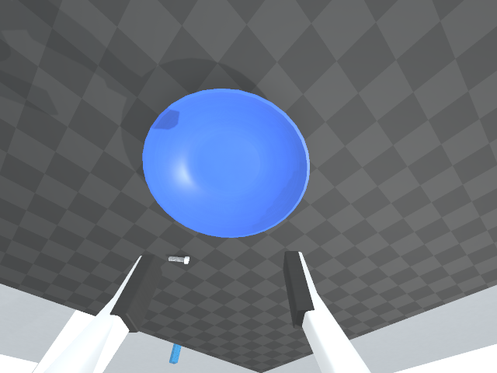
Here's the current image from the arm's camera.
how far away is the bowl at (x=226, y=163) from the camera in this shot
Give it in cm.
roughly 26.0 cm

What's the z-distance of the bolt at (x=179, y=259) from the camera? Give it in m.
roughly 0.353 m

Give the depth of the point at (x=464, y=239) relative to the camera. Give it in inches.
roughly 13.6 in

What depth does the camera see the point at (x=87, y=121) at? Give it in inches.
roughly 9.2 in

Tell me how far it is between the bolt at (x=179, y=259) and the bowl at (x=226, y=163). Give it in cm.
roughly 20.8 cm

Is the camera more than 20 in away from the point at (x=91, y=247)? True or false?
false

